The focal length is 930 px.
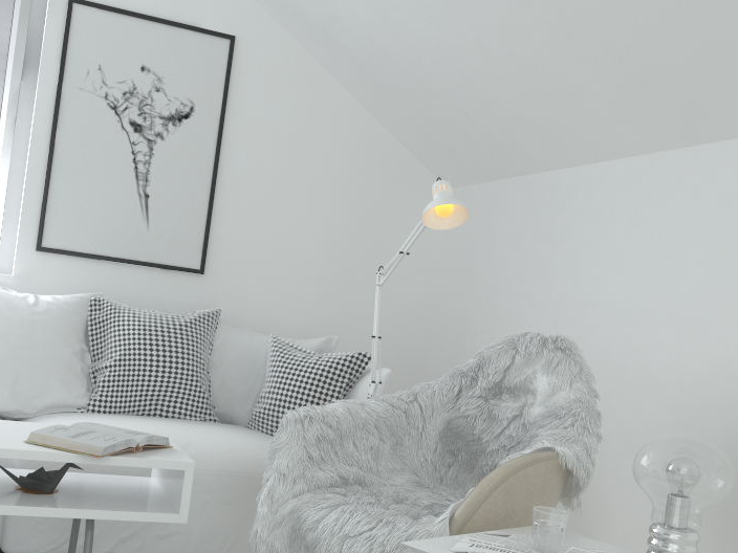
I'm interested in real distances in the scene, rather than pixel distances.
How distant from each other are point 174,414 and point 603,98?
6.24 ft

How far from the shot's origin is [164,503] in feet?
7.99

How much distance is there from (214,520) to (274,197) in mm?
1679

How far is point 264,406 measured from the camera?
3.48 m

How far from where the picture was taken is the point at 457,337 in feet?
14.1

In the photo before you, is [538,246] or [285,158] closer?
[538,246]

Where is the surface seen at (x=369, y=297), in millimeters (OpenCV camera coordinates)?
(1, 104, 4448)

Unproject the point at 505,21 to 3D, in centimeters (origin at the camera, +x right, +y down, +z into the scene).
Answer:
(45, -84, 313)

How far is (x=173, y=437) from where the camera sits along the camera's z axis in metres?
3.14

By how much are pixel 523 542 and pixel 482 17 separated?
194cm

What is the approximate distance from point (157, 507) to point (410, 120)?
238cm

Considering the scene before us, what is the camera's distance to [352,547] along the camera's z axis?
2137mm

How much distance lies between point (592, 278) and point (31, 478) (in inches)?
80.8

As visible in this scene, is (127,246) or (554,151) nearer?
(554,151)

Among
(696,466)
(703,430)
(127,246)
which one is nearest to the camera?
(696,466)

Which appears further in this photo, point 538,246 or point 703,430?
point 538,246

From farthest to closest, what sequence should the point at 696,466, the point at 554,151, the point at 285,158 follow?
the point at 285,158 → the point at 554,151 → the point at 696,466

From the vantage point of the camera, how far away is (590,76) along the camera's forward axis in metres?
3.08

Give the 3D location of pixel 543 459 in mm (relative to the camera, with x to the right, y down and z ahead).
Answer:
(408, 428, 2173)

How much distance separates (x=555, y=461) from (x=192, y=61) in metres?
2.64

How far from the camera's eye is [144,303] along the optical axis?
4.04 meters

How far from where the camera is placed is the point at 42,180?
3.88 m

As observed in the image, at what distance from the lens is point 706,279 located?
2888 mm
